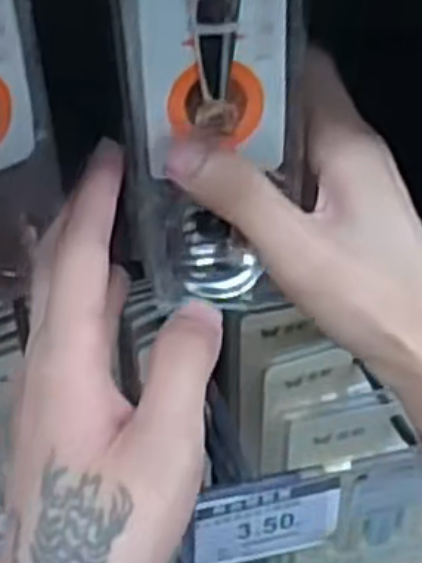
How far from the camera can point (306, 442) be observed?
1.642 ft

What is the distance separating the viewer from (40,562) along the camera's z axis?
30.3cm

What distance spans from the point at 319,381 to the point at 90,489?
0.249m

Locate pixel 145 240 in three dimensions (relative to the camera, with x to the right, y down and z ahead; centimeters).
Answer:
(-2.7, -1.7, 40.0)

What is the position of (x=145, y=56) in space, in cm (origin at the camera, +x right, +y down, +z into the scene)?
(-2.3, -7.7, 34.1)

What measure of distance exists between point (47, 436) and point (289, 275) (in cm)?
10.0

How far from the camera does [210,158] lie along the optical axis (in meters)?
0.350

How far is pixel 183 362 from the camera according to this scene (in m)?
0.318

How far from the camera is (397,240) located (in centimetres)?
36.5

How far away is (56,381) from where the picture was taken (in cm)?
31.1

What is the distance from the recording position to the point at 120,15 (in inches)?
13.11

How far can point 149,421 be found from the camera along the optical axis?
30.9 centimetres

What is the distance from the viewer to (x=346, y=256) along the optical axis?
1.140ft

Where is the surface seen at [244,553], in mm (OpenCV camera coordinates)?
(14, 115, 424)
